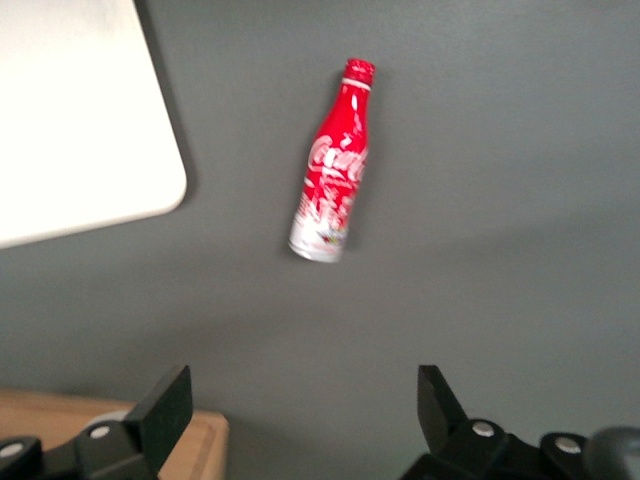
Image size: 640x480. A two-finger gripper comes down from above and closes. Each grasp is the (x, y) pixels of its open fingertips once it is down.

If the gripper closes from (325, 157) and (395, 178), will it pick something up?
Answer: No

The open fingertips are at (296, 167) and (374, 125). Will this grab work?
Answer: Yes

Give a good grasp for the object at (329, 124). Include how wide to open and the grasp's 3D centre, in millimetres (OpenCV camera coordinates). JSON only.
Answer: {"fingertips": [[298, 152], [371, 170]], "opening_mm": 73, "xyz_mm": [10, -77, 376]}

